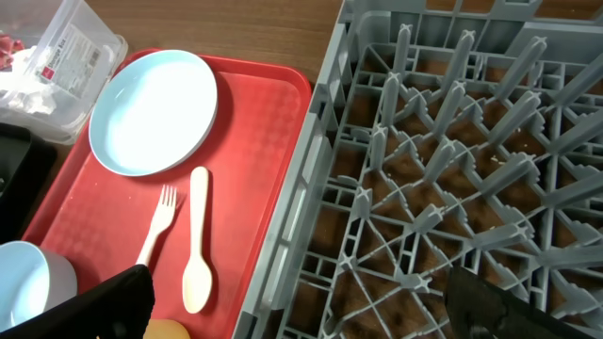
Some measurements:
Measured left/right from the fingertips, the fork located at (x=162, y=219) sits 16 centimetres to the left.
The gripper's remaining advance to be level with the fork located at (x=162, y=219) is 22 centimetres.
